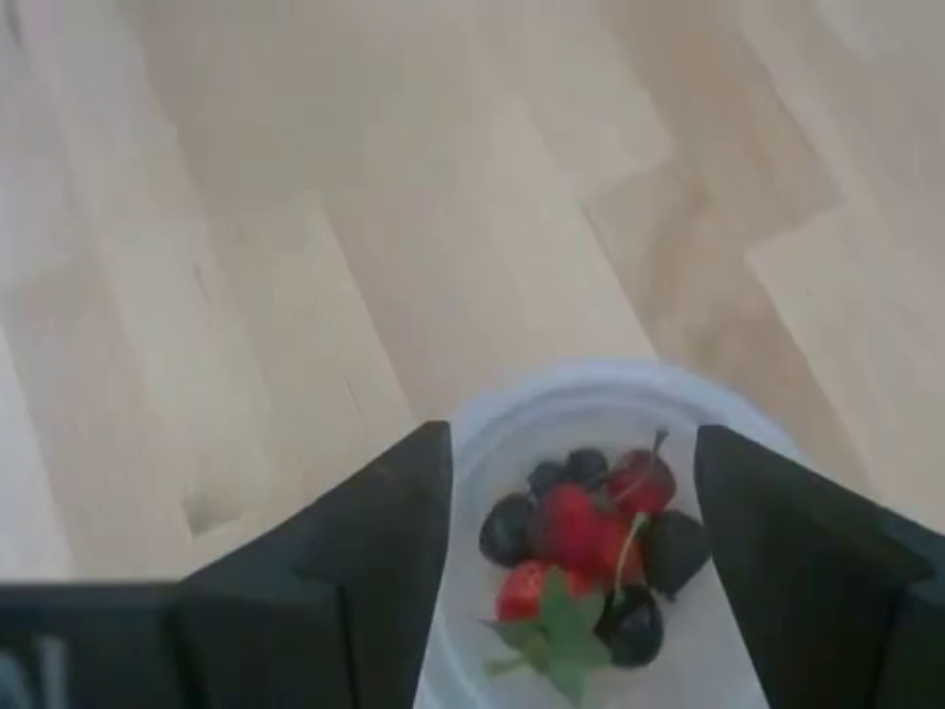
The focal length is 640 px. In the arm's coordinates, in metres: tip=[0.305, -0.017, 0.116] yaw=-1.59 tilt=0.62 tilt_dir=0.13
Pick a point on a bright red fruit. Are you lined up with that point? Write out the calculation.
Bright red fruit: at (566, 530)
Going straight down, the gripper lands at: (587, 488)
Gap right in the image ≈ -0.007 m
Gap up in the image ≈ -0.013 m
Image right, in the arm's axes = (cos(yaw), sin(yaw)) = (cos(-1.59), sin(-1.59)) = (-0.019, -1.000)
Image up, in the arm's axes = (-sin(yaw), cos(yaw)) = (1.000, -0.019)
Move = gap right × image right + gap up × image up = -0.007 × (-0.019, -1.000) + (-0.013) × (1.000, -0.019) = (-0.013, 0.007) m
Target = tip + move = (0.305, -0.017) + (-0.013, 0.007) = (0.292, -0.010) m
Distance to move = √((-0.013)² + 0.007²) = 0.015 m
Lined up (within 0.02 m)? 0.015 < 0.02, so yes
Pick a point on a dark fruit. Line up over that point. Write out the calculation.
Dark fruit: at (630, 623)
Going straight down, the gripper lands at: (587, 488)
Gap right in the image ≈ 0.012 m
Gap up in the image ≈ -0.041 m
Image right, in the arm's axes = (cos(yaw), sin(yaw)) = (cos(-1.59), sin(-1.59)) = (-0.019, -1.000)
Image up, in the arm's axes = (-sin(yaw), cos(yaw)) = (1.000, -0.019)
Move = gap right × image right + gap up × image up = 0.012 × (-0.019, -1.000) + (-0.041) × (1.000, -0.019) = (-0.041, -0.011) m
Target = tip + move = (0.305, -0.017) + (-0.041, -0.011) = (0.264, -0.028) m
Distance to move = √((-0.041)² + (-0.011)²) = 0.042 m
Lined up to begin with (within 0.02 m)? 0.042 ≥ 0.02, so no
